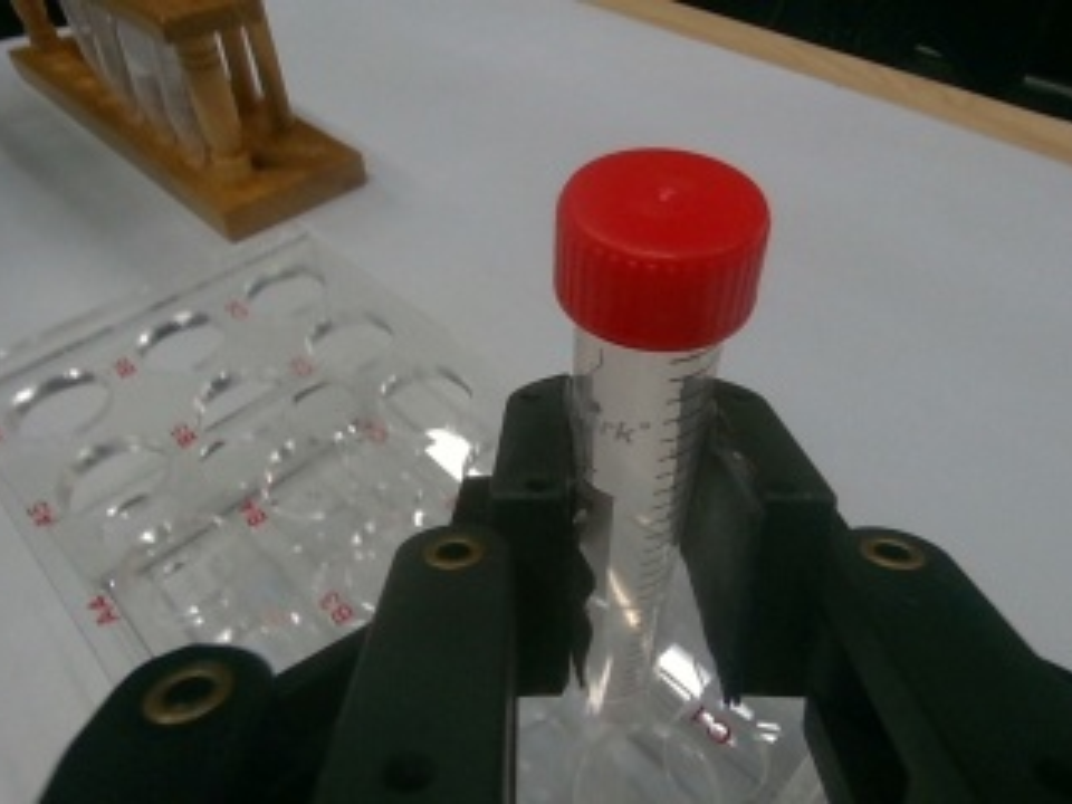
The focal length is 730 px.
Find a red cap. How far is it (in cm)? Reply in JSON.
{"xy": [664, 222], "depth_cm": 5.6}
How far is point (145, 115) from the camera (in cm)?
33.5
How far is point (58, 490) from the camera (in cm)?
12.0
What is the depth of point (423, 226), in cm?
30.1
